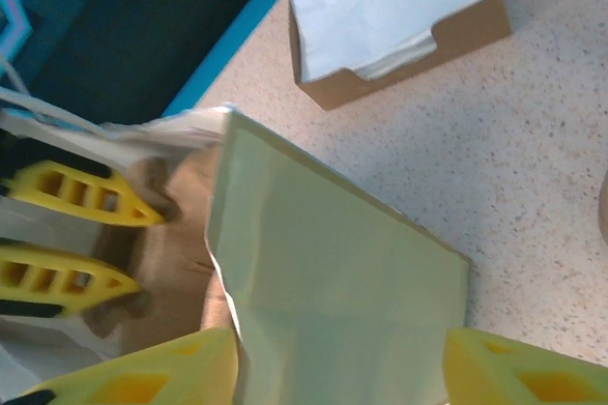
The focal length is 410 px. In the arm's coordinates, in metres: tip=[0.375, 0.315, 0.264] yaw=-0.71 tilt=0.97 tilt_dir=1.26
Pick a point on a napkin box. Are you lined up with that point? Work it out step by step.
Napkin box: at (478, 26)
Going straight down, the gripper lands at: (512, 360)
Gap right in the image ≈ 0.024 m (measured parallel to the ground, though from here the point appears left of the landing spot)
Gap up in the image ≈ 0.275 m
Image right, in the arm's axes = (cos(yaw), sin(yaw)) = (cos(-0.71), sin(-0.71)) = (0.758, -0.652)
Image up, in the arm's axes = (-sin(yaw), cos(yaw)) = (0.652, 0.758)
Move = gap right * image right + gap up * image up = 0.024 * (0.758, -0.652) + 0.275 * (0.652, 0.758) = (0.197, 0.193) m
New position = tip + move = (0.375, 0.315) + (0.197, 0.193) = (0.572, 0.508) m
Distance to move = sqrt(0.197^2 + 0.193^2) = 0.276 m
Lined up (within 0.02 m)? 0.276 >= 0.02, so no
